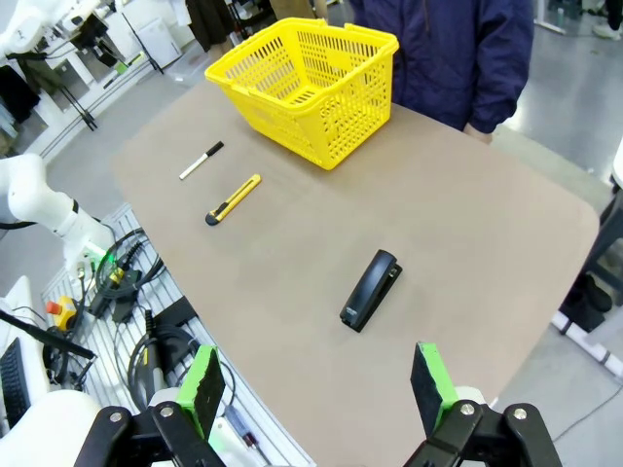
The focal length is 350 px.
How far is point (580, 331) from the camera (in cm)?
106.6
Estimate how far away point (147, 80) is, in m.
3.763
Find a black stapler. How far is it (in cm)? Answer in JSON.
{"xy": [384, 269], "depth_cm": 48.2}
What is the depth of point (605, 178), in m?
1.420
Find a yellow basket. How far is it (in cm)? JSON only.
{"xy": [308, 82], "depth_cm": 83.6}
